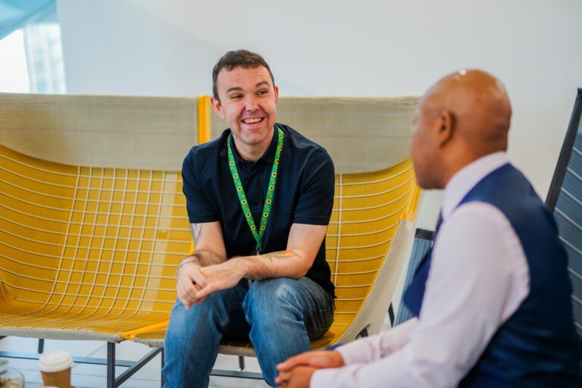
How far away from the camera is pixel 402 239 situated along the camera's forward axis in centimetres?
186

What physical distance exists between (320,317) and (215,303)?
303 mm

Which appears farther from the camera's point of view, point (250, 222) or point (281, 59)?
point (281, 59)

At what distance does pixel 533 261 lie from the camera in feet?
3.00

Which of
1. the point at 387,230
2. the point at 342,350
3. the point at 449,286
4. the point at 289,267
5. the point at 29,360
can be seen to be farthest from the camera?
the point at 29,360

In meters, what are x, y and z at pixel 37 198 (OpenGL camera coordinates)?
(-1.04, -0.02, -2.48)

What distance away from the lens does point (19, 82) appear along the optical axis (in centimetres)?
336

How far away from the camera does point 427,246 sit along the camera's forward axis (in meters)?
2.60

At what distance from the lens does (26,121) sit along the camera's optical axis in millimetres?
2521

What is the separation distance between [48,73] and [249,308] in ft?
7.19

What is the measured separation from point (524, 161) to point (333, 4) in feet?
3.67

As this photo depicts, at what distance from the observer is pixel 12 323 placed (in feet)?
6.44

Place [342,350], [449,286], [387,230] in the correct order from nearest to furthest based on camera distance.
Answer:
1. [449,286]
2. [342,350]
3. [387,230]

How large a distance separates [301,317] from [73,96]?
1487mm

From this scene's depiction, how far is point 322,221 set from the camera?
1.80m

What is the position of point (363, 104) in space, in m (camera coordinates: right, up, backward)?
(0.27, 0.34, -2.30)

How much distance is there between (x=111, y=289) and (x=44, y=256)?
1.05ft

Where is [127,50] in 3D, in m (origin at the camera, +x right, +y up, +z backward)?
(-0.82, 0.72, -3.03)

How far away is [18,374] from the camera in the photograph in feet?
4.10

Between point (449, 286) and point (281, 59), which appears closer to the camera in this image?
point (449, 286)

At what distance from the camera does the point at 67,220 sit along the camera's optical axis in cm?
250

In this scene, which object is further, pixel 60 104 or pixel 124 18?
pixel 124 18

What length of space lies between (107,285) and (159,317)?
30 centimetres
